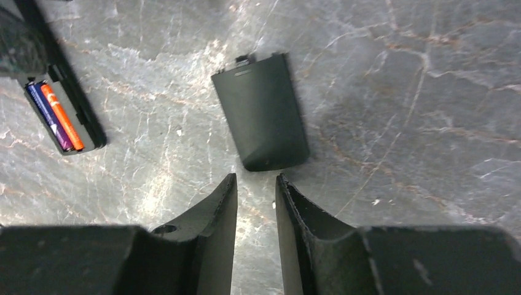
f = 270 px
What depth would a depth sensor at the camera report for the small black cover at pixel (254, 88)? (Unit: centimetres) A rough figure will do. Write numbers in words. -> thirteen centimetres
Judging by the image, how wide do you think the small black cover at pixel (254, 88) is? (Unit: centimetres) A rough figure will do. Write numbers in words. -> four centimetres
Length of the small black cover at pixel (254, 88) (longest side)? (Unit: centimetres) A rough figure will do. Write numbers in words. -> six centimetres
